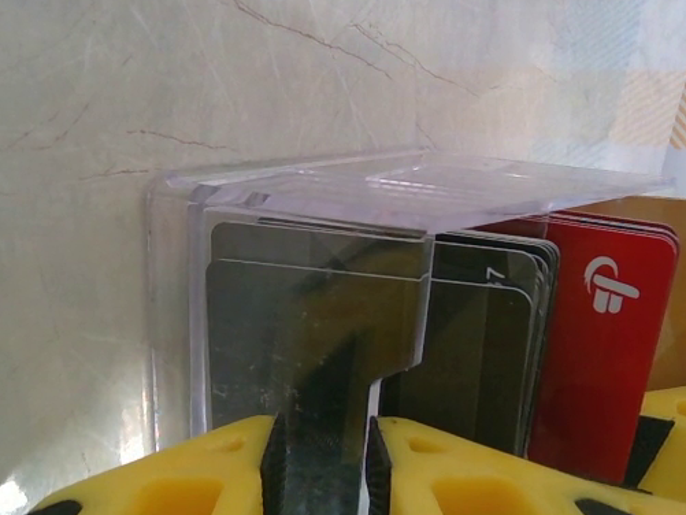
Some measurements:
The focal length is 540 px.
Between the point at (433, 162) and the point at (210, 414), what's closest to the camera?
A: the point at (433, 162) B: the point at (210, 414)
B: the point at (210, 414)
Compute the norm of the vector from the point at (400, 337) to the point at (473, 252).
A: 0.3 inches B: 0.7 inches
B: 0.7 inches
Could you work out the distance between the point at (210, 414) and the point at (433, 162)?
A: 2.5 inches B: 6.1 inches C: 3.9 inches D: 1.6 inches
C: 3.9 inches
